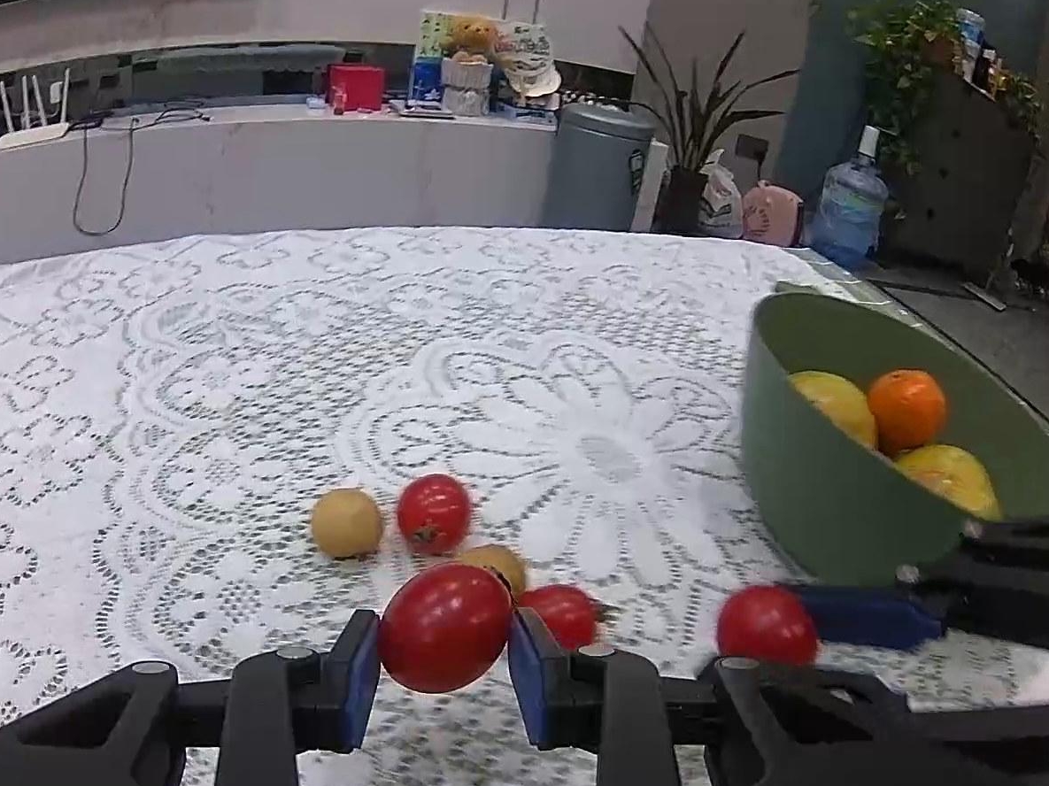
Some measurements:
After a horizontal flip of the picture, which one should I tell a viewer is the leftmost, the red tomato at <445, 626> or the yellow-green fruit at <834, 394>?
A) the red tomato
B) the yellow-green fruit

B

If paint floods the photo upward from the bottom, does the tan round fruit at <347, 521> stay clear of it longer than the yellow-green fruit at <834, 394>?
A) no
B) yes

A

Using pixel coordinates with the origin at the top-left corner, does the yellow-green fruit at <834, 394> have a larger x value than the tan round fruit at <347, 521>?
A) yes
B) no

A

